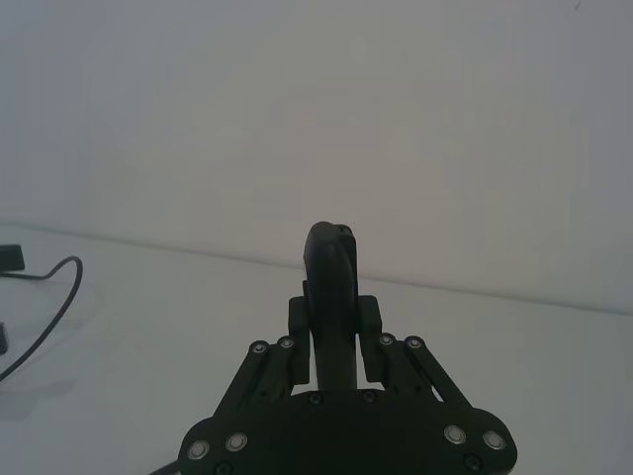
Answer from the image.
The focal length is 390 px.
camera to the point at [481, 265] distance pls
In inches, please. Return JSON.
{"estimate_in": 19.3}
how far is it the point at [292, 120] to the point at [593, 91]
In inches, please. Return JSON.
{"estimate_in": 12.1}
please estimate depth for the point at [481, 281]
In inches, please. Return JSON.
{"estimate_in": 19.6}
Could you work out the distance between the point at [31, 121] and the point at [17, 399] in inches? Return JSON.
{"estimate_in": 15.0}
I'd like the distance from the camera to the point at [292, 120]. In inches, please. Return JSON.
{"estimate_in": 17.8}
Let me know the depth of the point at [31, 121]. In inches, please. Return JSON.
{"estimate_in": 20.2}
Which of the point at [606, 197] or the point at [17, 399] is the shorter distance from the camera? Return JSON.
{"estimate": "point at [17, 399]"}
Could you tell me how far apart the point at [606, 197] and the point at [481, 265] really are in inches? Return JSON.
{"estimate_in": 6.0}
